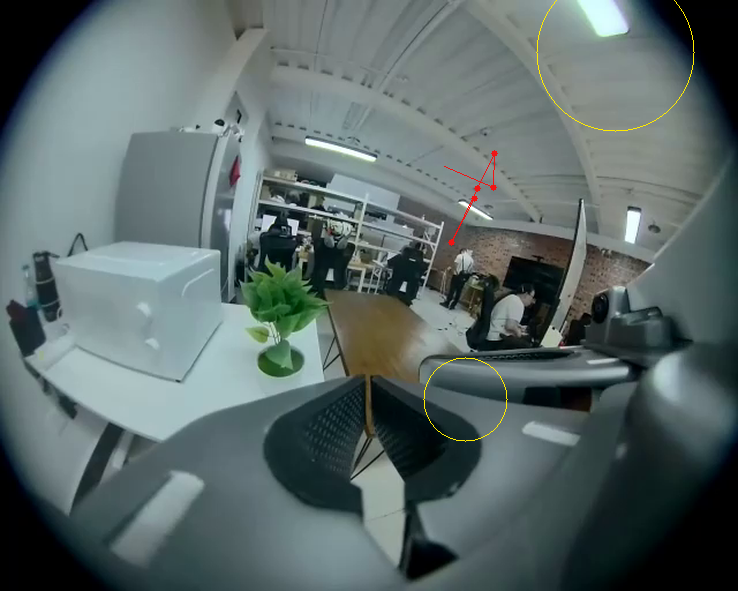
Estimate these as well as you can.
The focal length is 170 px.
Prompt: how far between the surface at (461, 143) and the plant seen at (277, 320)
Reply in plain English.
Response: The vector from the surface at (461, 143) to the plant seen at (277, 320) has a length of 3.26 m.

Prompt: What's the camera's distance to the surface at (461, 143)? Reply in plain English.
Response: The surface at (461, 143) is at a depth of 1.97 m.

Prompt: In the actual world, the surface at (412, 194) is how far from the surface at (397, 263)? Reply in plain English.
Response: The distance of the surface at (412, 194) from the surface at (397, 263) is about 2.55 m.

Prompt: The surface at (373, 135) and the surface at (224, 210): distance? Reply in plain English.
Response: The real-world distance between the surface at (373, 135) and the surface at (224, 210) is approximately 3.10 m.

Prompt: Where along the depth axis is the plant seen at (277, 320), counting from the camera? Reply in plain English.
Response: From where the picture was taken, the plant seen at (277, 320) is about 0.30 m away.

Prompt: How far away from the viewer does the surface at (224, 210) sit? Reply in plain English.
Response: The scene depth at the surface at (224, 210) is 0.72 m.

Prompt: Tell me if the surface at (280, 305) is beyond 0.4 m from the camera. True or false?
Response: False

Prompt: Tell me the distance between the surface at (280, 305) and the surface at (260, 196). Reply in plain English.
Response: The Euclidean distance from the surface at (280, 305) to the surface at (260, 196) measures 3.24 m.

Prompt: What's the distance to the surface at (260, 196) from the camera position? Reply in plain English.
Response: The camera's distance to the surface at (260, 196) comes out to 2.47 m.

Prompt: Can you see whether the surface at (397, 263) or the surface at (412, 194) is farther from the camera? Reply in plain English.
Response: Of the surface at (397, 263) and the surface at (412, 194), the one sitting further away is the surface at (412, 194).

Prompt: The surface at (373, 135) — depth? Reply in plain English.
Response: The scene depth at the surface at (373, 135) is 2.50 m.

